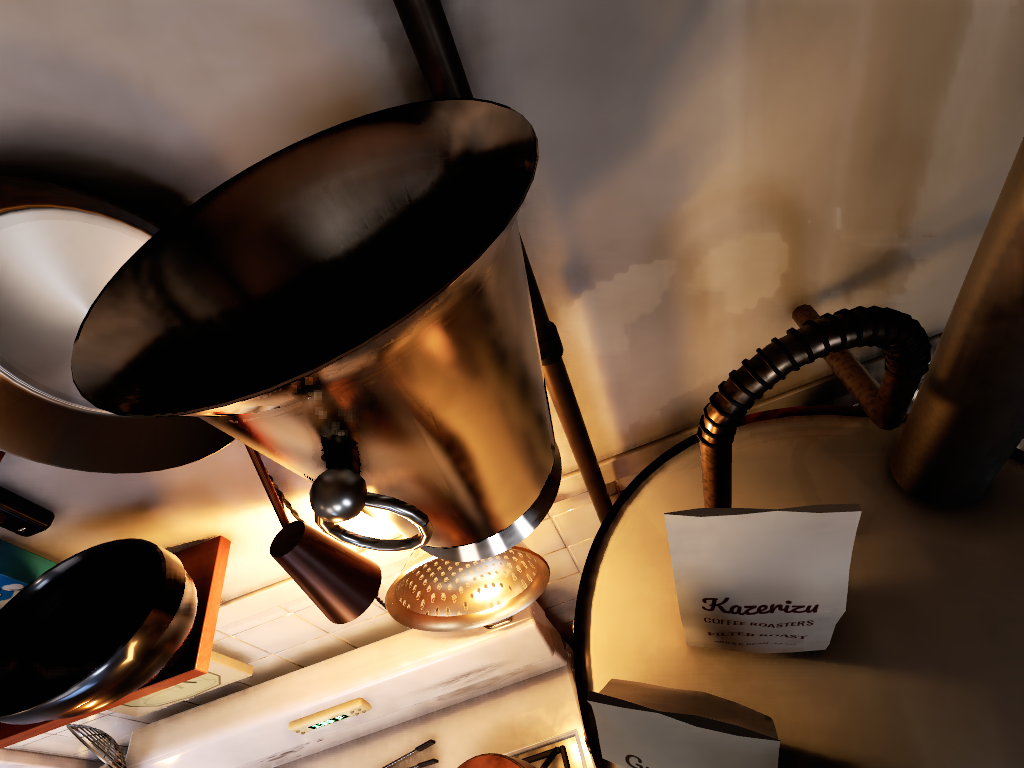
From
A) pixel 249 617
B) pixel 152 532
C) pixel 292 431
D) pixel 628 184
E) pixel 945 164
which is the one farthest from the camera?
pixel 249 617

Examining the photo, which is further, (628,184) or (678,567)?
(628,184)

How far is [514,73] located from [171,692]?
1.061 metres

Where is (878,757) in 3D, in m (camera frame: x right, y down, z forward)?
(0.291, 0.297, 0.414)

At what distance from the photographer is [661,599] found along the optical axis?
0.537 m

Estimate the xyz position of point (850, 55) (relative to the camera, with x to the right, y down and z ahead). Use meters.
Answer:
(0.269, -0.261, 0.413)

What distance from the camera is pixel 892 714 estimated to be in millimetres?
428

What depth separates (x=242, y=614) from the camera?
0.784 meters

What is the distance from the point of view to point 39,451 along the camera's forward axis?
0.437 meters

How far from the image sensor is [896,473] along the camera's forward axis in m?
0.538

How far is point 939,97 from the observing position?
0.456m

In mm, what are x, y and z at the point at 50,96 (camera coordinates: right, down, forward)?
(-285, -178, 322)

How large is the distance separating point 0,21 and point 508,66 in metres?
0.296

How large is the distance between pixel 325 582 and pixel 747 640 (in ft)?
1.282

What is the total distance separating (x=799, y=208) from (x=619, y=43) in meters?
0.253

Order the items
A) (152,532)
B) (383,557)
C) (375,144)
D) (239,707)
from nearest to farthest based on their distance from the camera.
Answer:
(375,144)
(152,532)
(383,557)
(239,707)

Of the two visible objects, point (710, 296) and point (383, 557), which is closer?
point (710, 296)

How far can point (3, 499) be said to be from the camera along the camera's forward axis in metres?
0.519

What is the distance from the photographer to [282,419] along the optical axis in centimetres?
20.2

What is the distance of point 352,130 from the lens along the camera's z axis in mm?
319

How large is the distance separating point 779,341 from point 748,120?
212 mm

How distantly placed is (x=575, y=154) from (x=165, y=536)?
0.639m

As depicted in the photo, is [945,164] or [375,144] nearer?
[375,144]
